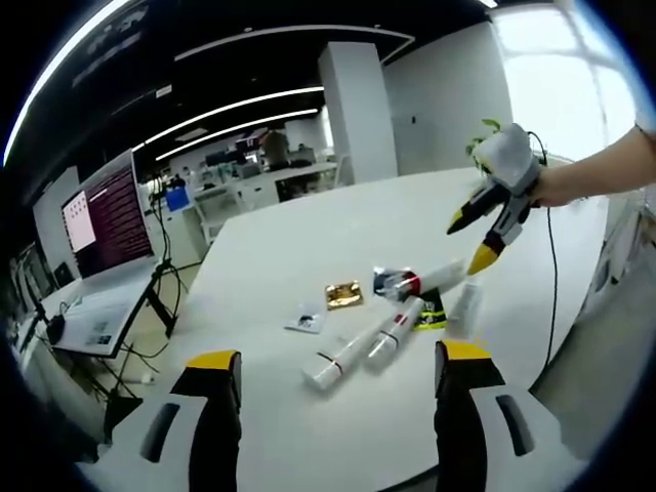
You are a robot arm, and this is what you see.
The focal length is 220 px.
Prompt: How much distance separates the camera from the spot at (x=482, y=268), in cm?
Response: around 23.4 centimeters

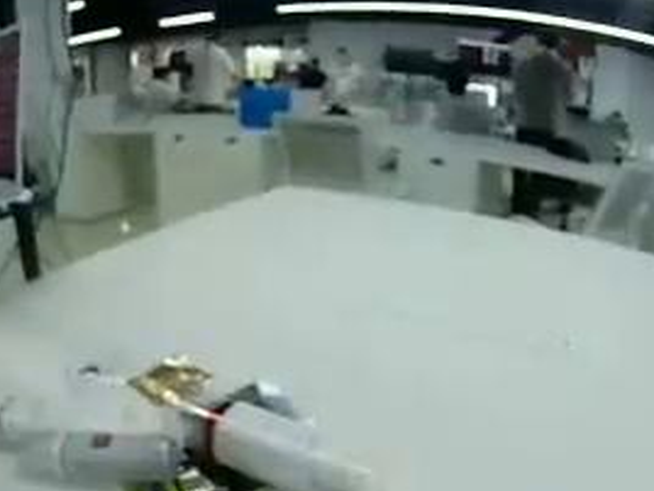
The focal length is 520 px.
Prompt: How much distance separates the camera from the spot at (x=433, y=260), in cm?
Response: around 82.8 centimeters

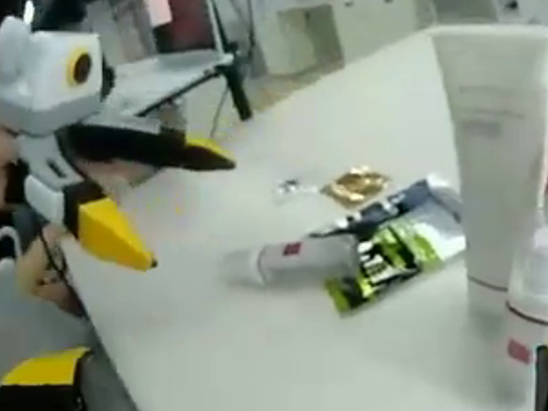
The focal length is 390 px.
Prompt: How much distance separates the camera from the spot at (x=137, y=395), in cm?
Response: around 27.8 centimeters

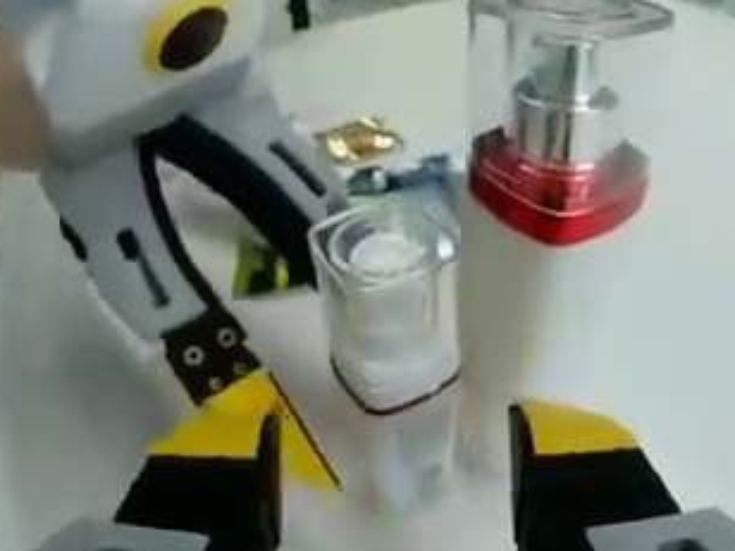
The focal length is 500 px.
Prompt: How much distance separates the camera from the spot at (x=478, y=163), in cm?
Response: around 11.6 centimeters

